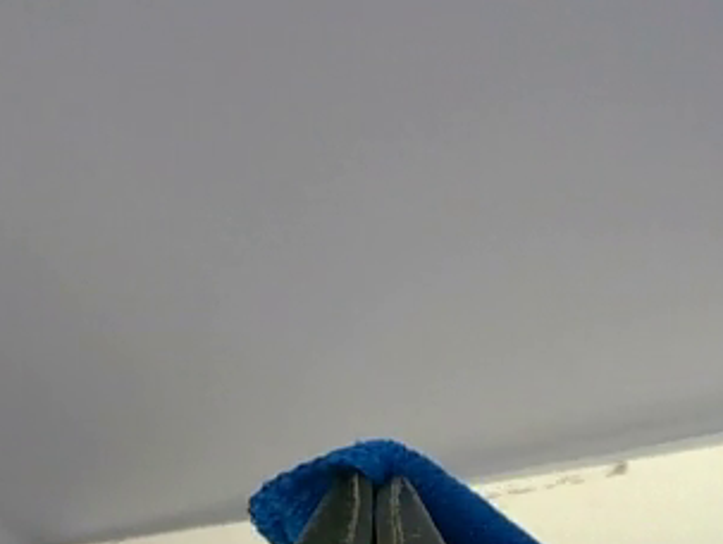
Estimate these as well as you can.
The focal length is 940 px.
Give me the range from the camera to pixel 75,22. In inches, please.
21.3 in
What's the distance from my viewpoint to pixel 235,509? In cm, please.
90.9 cm
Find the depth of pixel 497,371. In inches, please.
27.6 in
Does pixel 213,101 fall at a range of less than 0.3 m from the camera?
Nope
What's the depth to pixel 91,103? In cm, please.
58.0 cm
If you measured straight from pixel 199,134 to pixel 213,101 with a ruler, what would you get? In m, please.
0.028 m
